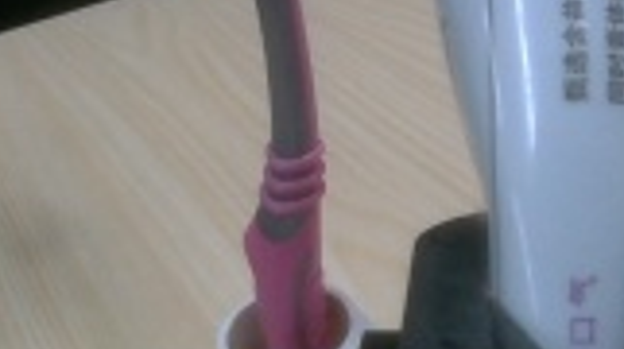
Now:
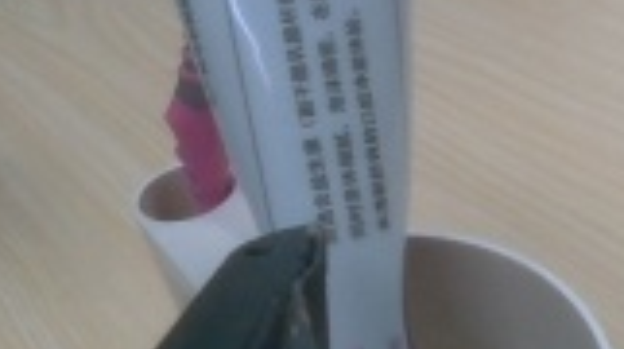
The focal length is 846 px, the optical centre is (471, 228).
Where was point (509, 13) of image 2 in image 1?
out of view
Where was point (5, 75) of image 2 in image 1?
[79, 103]
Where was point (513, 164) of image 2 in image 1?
out of view
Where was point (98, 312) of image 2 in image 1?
out of view
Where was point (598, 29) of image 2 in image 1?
out of view
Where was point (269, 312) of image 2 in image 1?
on the gripper
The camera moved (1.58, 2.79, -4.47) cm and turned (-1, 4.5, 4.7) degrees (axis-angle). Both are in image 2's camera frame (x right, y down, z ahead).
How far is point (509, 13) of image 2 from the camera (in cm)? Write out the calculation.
Same point in image 1: out of view, so can't triangulate
Depth ≈ 43.1 cm
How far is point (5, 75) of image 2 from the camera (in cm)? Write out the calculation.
Same point in image 1: (79, 103)
Lens distortion: small
Corrected for the turn = (79, 103) rotated by (1, -4.5, -4.7) degrees = (-16, 119)
Disparity in y = 119 - 75 = 44 px
Pixels from centre = 119 - 228 = -109 px
Depth = (focal length * move down - pixels from centre * move ahead) / disparity = (846 * 2.79 - (-109) * (-4.47)) / 44 = (2360.34 - 487.23) / 44 = 1873.11 / 44 = 42.6 cm
